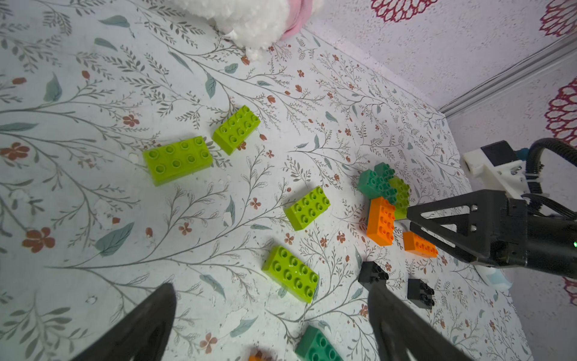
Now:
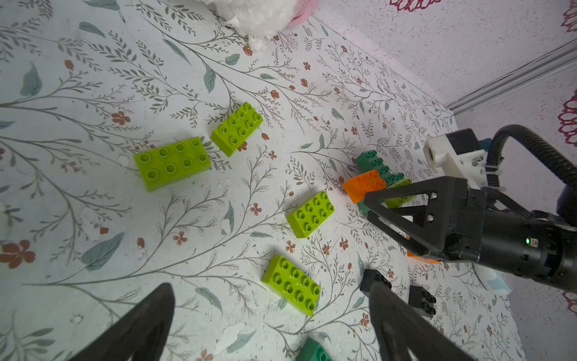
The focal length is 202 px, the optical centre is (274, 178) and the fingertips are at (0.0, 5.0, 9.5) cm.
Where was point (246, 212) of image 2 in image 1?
[246, 206]
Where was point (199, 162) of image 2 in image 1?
[202, 158]
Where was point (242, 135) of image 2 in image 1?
[241, 135]
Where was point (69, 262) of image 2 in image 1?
[85, 248]
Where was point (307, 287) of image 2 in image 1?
[306, 274]
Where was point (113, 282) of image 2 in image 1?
[124, 267]
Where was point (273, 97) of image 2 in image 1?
[269, 101]
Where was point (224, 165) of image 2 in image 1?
[225, 162]
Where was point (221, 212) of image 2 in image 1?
[223, 205]
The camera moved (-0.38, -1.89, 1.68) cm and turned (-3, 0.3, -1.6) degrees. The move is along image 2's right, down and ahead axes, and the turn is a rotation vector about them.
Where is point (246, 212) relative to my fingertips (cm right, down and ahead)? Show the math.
Match in image 1: (246, 206)
Lens distortion: small
With the camera's turn undone = (246, 206) rotated by (3, -0.3, 1.6) degrees = (244, 195)
Disparity in y = 195 - 212 = -17 px
Pixels from centre = 195 - 178 = 17 px
Depth = (focal length × move down - pixels from centre × move ahead) / disparity = (202 × (-1.89) - 17 × 1.68) / (-17) = (-381.78 - 28.56) / (-17) = -410.34 / (-17) = 24.1 cm
Right of the camera ≈ -3.4 cm
Down from the camera ≈ 3.8 cm
Offset = (right, down, depth) - fingertips = (-3.4, 3.8, 24.1) - (0.0, 5.0, 9.5) = (-3.4, -1.2, 14.6) cm
If I closed now, would that point be between the fingertips? no
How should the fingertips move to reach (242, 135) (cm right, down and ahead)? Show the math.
Match in image 1: (241, 135)
Lens distortion: small
With the camera's turn undone = (241, 135) rotated by (3, -0.3, 1.6) degrees = (241, 123)
Disparity in y = 123 - 135 = -12 px
Pixels from centre = 123 - 178 = -55 px
Depth = (focal length × move down - pixels from centre × move ahead) / disparity = (202 × (-1.89) - (-55) × 1.68) / (-12) = (-381.78 - (-92.4)) / (-12) = -289.38 / (-12) = 24.1 cm
Right of the camera ≈ -3.9 cm
Down from the camera ≈ -4.8 cm
Offset = (right, down, depth) - fingertips = (-3.9, -4.8, 24.1) - (0.0, 5.0, 9.5) = (-3.9, -9.8, 14.6) cm
If I closed now, would that point be between the fingertips? no
